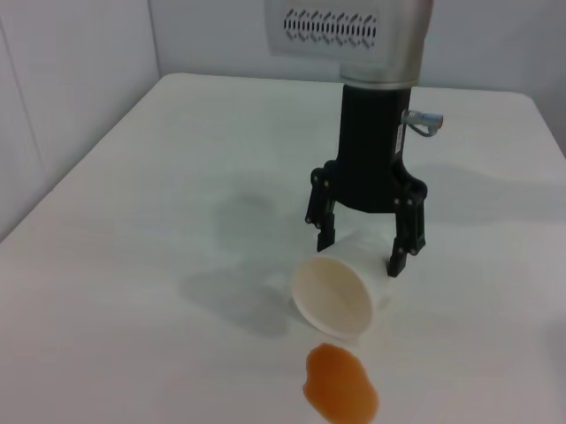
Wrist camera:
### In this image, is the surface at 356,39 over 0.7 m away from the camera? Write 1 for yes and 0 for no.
0

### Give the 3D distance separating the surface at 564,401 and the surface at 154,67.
About 0.735 m, straight-line.

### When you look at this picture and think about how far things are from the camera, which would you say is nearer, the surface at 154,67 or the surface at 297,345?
The surface at 297,345 is nearer.

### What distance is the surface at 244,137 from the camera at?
About 0.716 m from the camera.

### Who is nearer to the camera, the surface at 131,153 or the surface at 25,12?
The surface at 25,12, I think.

